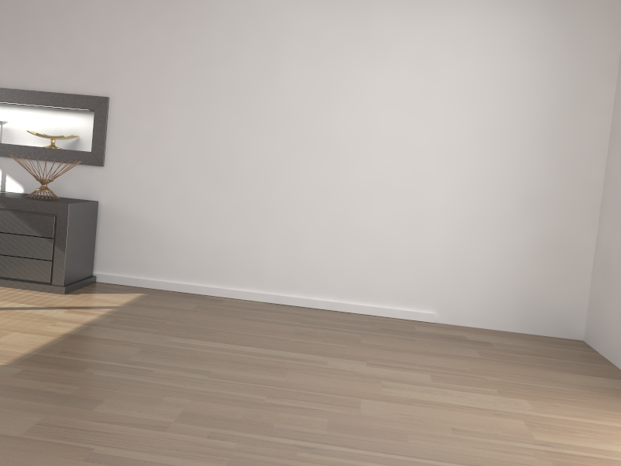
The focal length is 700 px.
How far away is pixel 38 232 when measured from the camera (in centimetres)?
458

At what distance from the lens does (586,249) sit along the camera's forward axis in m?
4.83

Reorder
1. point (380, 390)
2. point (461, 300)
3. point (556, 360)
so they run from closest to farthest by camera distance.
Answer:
1. point (380, 390)
2. point (556, 360)
3. point (461, 300)

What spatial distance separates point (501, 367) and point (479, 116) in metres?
1.79

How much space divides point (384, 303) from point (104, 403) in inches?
104

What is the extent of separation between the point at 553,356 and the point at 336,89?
7.38 ft

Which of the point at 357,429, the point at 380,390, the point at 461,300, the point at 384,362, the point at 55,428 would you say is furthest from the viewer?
the point at 461,300

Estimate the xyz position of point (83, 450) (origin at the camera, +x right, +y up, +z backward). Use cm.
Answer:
(-74, -71, -225)

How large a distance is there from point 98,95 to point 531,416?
3652mm

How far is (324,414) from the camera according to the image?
112 inches

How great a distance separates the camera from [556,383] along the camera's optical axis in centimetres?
370

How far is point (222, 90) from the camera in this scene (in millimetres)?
4959

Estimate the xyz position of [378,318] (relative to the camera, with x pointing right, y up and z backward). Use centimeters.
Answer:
(47, -59, -490)

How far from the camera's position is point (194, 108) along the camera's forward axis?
16.4ft

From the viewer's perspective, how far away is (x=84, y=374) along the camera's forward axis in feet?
9.87

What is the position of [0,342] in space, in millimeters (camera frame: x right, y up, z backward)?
(-1512, -532, -3347)

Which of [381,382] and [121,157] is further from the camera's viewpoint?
[121,157]

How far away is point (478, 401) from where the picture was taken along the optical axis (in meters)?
3.25

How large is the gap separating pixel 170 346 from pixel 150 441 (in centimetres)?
124

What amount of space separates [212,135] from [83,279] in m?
1.38

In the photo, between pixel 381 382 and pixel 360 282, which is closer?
pixel 381 382

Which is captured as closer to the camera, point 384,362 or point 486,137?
point 384,362

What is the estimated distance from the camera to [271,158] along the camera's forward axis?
4968 millimetres
